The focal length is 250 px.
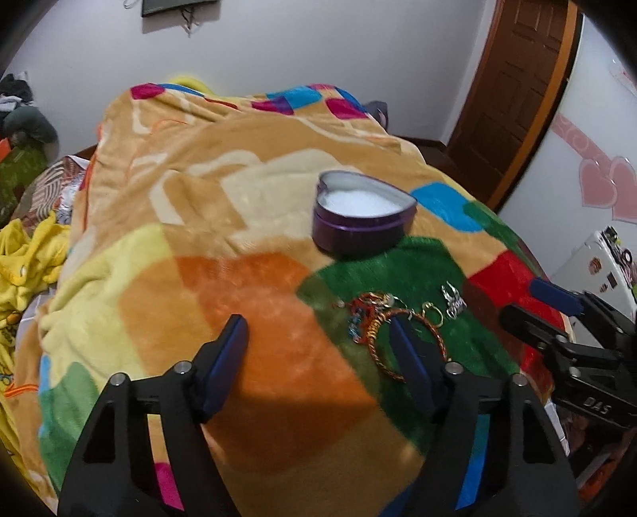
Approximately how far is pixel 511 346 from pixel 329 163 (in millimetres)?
297

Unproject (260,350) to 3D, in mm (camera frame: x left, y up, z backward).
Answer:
(29, -47, -115)

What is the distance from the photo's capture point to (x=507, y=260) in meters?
0.22

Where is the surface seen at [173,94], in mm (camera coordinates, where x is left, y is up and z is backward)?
(348, 388, -412)

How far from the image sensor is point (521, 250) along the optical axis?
26.7cm

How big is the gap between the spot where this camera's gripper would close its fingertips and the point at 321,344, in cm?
1.6

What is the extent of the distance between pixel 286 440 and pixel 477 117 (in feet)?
7.38

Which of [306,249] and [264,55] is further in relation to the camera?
[264,55]

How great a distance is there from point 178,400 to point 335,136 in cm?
37.7

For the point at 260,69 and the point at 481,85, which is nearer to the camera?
the point at 260,69

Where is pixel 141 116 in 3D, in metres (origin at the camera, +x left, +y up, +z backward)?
(0.407, 0.322, -0.380)

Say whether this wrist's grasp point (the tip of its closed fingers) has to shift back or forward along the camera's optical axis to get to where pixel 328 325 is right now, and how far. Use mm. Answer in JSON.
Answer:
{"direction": "forward", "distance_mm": 22}

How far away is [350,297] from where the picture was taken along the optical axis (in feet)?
0.58

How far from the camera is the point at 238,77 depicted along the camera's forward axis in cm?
102.7

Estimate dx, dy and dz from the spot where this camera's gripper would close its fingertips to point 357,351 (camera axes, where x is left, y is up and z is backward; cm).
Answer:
(-2.4, -2.4, -1.3)

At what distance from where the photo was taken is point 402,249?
0.705 feet

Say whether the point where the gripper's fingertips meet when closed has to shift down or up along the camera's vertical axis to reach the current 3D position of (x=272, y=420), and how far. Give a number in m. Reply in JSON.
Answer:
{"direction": "down", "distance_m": 0.042}

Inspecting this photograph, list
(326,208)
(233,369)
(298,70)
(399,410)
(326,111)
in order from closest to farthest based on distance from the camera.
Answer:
(233,369) < (399,410) < (326,208) < (326,111) < (298,70)

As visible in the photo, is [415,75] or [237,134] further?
[415,75]

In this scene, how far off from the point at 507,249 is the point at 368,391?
25.3 centimetres

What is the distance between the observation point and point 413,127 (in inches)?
67.82

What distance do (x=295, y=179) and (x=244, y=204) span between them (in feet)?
0.25

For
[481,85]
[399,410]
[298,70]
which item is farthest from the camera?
[481,85]

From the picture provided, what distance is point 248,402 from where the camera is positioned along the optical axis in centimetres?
9.7

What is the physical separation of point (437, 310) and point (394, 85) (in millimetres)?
1769

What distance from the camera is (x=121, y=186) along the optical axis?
12.76 inches

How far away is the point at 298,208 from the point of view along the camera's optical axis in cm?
24.6
